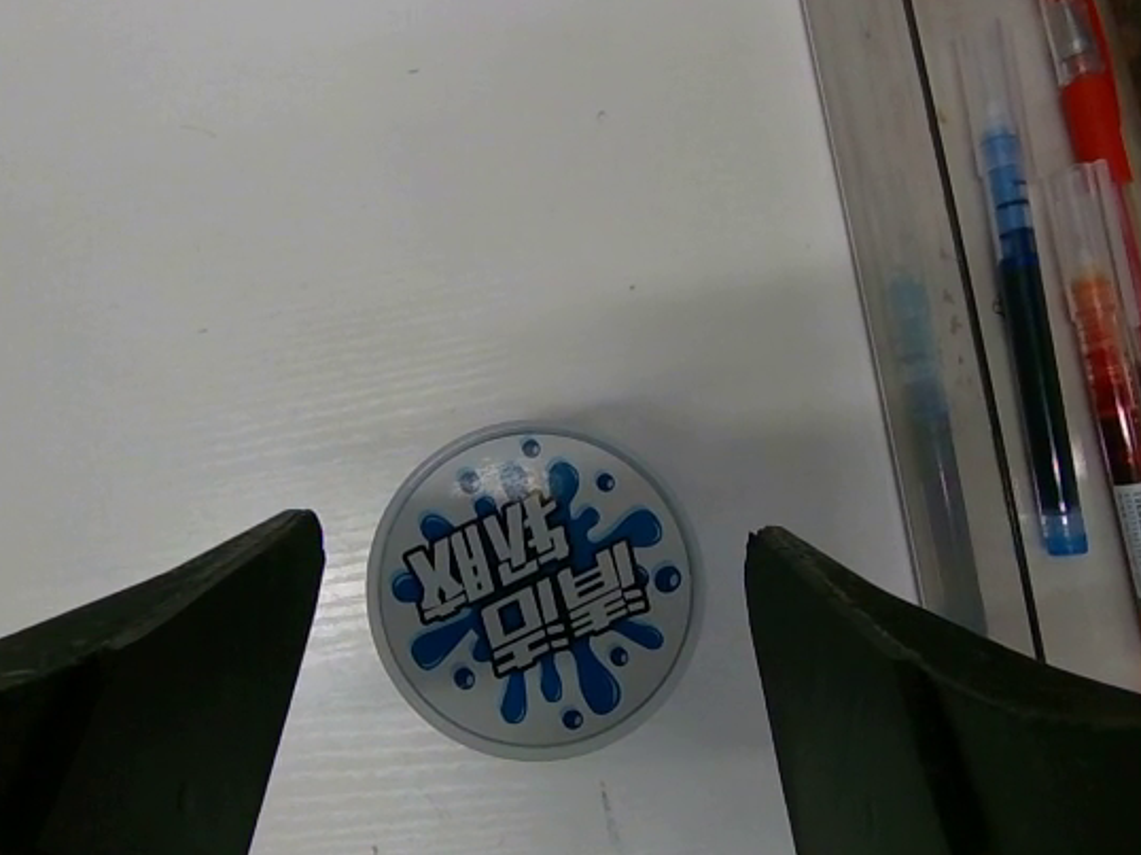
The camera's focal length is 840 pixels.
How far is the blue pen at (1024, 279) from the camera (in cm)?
22.8
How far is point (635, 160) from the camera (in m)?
0.230
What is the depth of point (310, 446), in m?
0.229
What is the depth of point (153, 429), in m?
0.231
